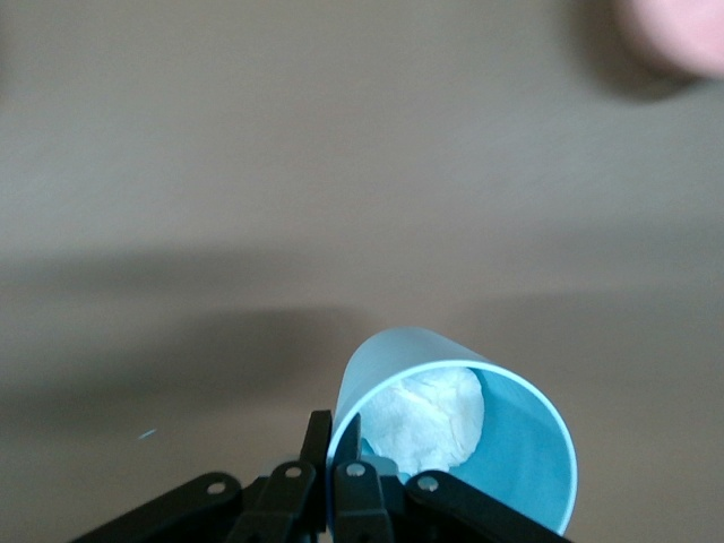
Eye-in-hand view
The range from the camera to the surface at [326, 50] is 30.7 centimetres.
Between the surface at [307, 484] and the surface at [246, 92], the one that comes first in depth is the surface at [307, 484].
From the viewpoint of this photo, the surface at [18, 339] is 33.5 centimetres away.
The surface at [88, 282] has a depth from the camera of 32.9 centimetres.
